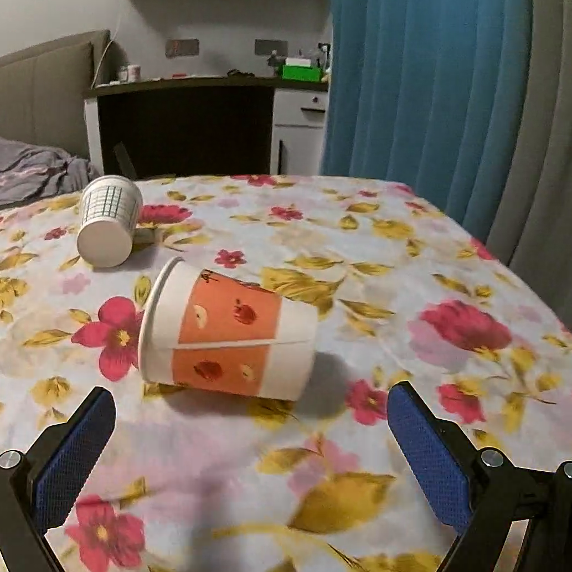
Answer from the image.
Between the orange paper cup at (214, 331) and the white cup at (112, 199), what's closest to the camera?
the orange paper cup

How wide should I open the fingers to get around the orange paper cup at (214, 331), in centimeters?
5.6 centimeters

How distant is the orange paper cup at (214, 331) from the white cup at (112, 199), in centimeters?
20.2 centimeters

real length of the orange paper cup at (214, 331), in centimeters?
8.1 centimeters

